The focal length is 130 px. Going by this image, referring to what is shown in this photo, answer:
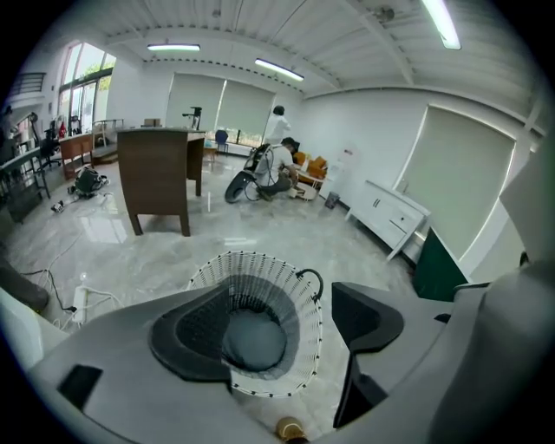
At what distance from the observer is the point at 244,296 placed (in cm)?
56.2

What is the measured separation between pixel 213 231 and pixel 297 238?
0.789 metres

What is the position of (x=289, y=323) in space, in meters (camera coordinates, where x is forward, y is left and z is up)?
(0.451, -0.029, -0.410)

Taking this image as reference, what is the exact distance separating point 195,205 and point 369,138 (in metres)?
3.186

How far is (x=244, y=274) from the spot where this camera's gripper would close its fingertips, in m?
0.474

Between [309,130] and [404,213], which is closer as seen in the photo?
[404,213]

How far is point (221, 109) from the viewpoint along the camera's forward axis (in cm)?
326.0

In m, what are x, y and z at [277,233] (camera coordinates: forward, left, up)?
(1.296, 0.039, -0.117)

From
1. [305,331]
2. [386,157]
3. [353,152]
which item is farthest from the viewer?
[353,152]

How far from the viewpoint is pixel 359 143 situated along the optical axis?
7.556 ft

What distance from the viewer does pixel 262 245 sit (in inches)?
43.03

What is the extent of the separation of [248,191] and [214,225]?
980 millimetres

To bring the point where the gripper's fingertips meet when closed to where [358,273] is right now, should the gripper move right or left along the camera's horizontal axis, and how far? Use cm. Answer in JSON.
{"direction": "right", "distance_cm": 73.4}

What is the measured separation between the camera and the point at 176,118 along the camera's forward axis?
2.798 meters

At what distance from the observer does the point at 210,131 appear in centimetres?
355.2

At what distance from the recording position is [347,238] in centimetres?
162.7

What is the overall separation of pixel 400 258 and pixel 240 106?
570.6 cm

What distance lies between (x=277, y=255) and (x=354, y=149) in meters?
2.652

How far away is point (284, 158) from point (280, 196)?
701 millimetres

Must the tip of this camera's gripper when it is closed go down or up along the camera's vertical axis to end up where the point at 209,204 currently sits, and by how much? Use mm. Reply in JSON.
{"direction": "up", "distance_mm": 253}

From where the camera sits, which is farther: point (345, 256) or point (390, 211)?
point (390, 211)

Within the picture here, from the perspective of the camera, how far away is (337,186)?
270.5 cm

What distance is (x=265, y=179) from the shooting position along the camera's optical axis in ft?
5.354

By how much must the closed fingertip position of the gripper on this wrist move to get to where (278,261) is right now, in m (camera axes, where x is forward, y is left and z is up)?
(0.371, 0.019, -0.095)

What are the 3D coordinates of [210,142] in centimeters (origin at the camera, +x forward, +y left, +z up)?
(213.2, 137.6, 152.8)

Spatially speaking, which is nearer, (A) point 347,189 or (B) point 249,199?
(B) point 249,199

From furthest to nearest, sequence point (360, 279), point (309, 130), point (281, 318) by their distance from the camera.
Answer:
point (309, 130) → point (360, 279) → point (281, 318)
